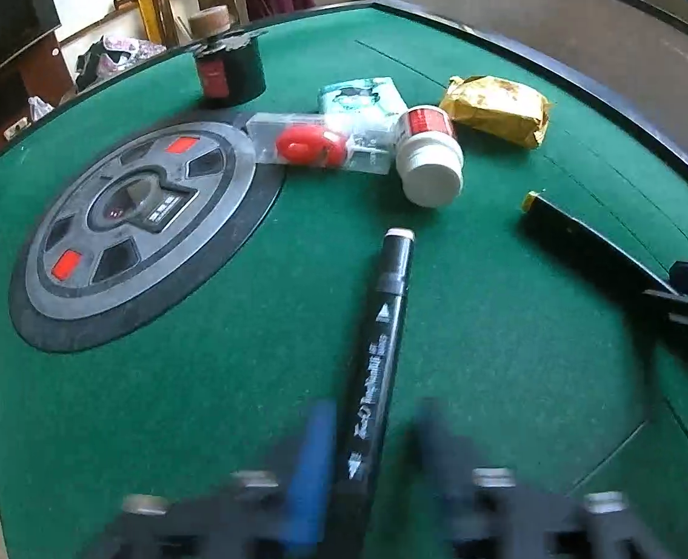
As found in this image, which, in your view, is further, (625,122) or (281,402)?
(625,122)

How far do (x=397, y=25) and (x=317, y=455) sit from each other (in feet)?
1.745

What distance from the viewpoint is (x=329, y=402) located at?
5.08 inches

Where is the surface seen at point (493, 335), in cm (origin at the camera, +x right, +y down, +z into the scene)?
(5.9, 2.2, 13.9)

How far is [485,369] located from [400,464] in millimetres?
48

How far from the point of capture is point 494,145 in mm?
220

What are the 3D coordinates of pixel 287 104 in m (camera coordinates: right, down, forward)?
(-0.048, -0.143, 0.278)

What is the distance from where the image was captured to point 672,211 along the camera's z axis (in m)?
0.177

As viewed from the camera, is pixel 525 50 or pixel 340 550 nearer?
pixel 340 550

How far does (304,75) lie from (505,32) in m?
1.113

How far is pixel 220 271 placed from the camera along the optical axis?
17.3 cm

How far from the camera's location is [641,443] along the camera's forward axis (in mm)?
101

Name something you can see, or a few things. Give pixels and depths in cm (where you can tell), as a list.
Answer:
- green felt table [497,387]: 12.5 cm
- tissue pack [357,96]: 23.6 cm
- round dark panel [133,230]: 20.0 cm
- yellow packet [497,108]: 20.4 cm
- white bottle [430,163]: 16.1 cm
- clear case [309,145]

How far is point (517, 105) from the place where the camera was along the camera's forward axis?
0.204 meters

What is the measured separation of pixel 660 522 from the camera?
7.9 cm

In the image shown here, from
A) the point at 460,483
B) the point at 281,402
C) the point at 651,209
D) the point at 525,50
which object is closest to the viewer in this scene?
the point at 460,483

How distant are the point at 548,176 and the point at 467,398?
0.504 ft

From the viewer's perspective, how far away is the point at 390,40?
380mm
